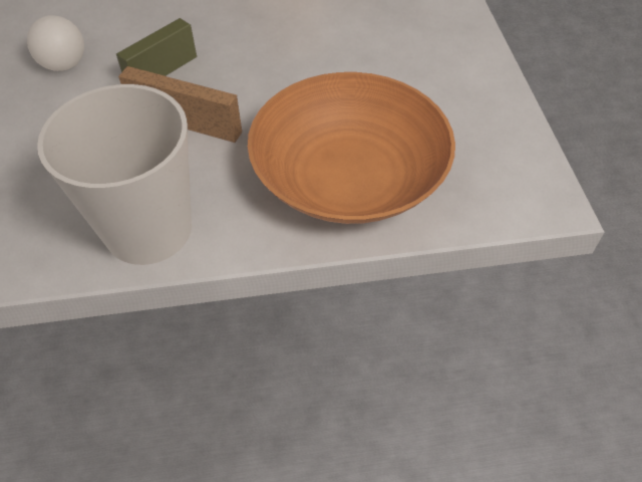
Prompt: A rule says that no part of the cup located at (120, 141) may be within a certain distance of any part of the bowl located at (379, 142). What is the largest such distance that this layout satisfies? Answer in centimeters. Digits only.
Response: 4

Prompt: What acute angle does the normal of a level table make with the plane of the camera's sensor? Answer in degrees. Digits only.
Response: 53

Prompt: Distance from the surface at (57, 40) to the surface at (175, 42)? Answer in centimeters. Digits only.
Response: 10

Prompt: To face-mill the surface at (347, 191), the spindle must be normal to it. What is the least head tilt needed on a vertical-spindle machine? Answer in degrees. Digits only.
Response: 0

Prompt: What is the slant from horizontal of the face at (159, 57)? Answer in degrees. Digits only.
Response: 90

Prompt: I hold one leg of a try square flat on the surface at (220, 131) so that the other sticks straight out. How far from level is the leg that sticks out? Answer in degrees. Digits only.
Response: 0

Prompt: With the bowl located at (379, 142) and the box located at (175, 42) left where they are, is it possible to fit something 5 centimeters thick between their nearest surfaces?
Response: Yes.

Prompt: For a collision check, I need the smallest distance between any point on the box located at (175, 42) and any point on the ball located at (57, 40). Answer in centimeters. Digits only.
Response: 4

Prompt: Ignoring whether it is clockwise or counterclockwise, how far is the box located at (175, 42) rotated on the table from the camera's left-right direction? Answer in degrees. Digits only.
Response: 47

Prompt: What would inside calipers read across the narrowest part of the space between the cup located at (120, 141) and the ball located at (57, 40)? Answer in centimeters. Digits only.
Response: 15

